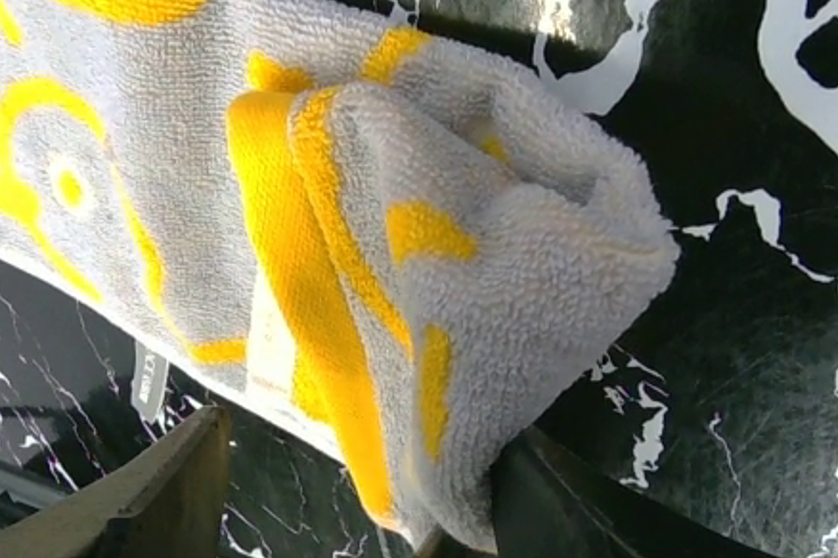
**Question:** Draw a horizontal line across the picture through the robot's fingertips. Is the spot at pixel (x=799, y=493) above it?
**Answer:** No

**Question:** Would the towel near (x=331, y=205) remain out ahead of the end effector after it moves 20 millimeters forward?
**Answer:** Yes

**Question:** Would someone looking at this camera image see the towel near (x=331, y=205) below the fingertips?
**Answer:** No

